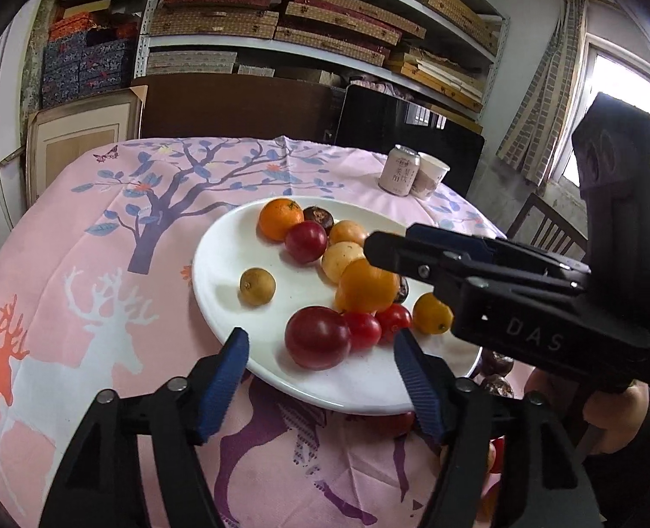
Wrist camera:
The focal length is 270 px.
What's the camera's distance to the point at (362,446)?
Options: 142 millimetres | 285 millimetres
142 millimetres
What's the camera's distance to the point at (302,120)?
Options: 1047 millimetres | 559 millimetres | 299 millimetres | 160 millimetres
1047 millimetres
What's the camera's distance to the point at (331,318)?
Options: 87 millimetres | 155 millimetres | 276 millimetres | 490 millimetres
155 millimetres
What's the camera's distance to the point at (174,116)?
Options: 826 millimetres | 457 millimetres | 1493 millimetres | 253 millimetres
826 millimetres
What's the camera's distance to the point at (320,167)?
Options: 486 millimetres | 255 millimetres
486 millimetres
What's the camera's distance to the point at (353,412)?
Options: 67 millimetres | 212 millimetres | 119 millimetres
119 millimetres
